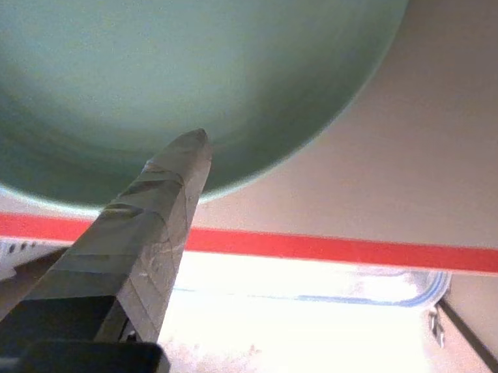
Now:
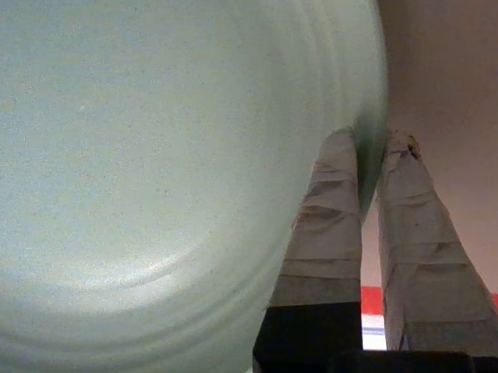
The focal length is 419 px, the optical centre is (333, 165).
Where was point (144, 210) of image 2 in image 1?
hidden
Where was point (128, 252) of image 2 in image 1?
hidden
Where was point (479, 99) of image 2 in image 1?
[439, 97]
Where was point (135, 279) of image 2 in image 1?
hidden
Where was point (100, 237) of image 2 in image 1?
hidden
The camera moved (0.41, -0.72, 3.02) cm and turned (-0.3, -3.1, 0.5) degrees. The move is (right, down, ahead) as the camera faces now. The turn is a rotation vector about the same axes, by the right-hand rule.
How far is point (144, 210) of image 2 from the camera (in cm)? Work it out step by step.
Same point in image 1: hidden, so can't triangulate
Estimated depth ~ 17.8 cm
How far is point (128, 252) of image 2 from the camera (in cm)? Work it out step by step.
Same point in image 1: hidden, so can't triangulate
Estimated depth ~ 18.2 cm
